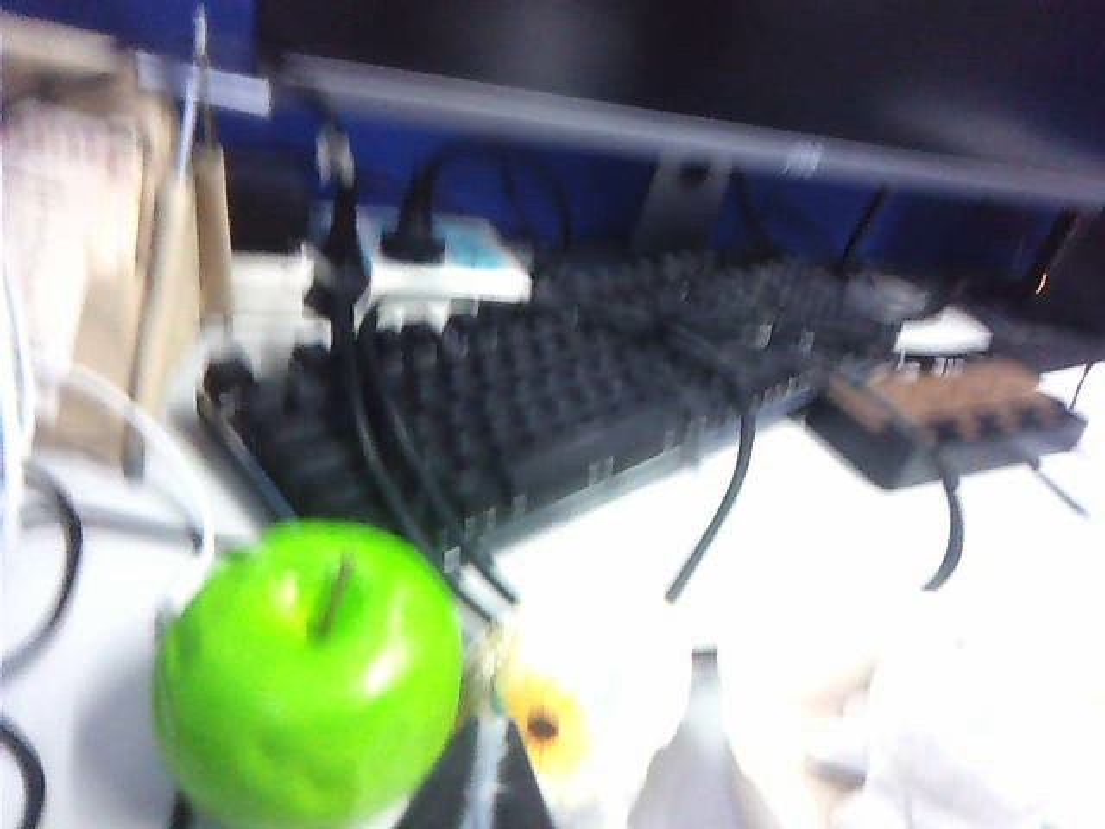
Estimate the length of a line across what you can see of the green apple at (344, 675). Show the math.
Actual span ≈ 7.5 cm
Edges: (156, 675), (460, 675)
Span in pixels = 460 - 156 = 304 px
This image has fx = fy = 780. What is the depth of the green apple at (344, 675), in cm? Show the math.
Distance = focal length · actual span / span in pixels = 780 · 7.5 / 304 = 19.2 cm
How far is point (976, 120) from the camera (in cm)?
51.4
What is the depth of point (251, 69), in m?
0.339
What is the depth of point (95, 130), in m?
0.293
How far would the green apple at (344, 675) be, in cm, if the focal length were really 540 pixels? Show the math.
Distance = focal length · actual span / span in pixels = 540 · 7.5 / 304 = 13.3 cm
